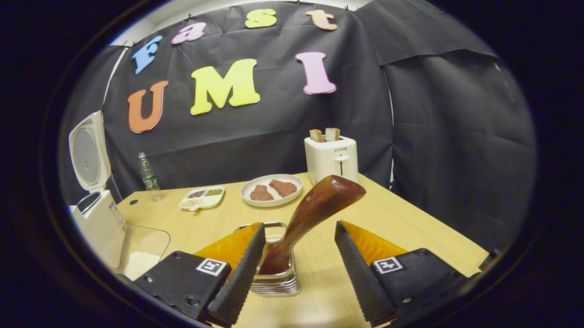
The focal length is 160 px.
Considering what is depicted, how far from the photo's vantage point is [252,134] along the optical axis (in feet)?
2.29

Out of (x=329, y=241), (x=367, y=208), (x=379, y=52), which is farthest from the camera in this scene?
(x=379, y=52)

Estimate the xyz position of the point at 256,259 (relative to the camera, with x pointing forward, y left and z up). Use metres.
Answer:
(0.103, 0.029, -0.086)

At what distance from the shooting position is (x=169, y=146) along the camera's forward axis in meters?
0.62

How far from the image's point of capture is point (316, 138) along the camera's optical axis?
47.1 centimetres

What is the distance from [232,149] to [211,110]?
23.8 centimetres

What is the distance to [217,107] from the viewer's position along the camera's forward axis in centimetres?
65.3

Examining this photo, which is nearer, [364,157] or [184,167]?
[184,167]

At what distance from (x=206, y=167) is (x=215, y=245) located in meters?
0.70

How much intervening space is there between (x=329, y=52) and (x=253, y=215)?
0.93 metres

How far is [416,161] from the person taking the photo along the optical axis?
0.65 metres

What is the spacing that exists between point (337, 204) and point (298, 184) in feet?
1.37

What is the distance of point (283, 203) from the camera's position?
0.42 metres

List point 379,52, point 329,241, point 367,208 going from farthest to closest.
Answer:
1. point 379,52
2. point 367,208
3. point 329,241

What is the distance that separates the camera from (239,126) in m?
0.69

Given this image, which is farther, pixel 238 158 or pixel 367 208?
pixel 238 158

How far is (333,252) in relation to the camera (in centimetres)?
23.2

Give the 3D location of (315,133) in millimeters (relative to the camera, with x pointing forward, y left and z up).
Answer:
(471, -72, 104)

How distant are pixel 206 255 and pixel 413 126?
0.91m

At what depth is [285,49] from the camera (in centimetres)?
63.6

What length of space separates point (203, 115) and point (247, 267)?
0.77 meters

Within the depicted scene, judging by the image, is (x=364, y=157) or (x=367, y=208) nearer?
(x=367, y=208)

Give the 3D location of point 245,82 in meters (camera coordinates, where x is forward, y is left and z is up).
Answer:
(0.651, 0.225, 0.441)
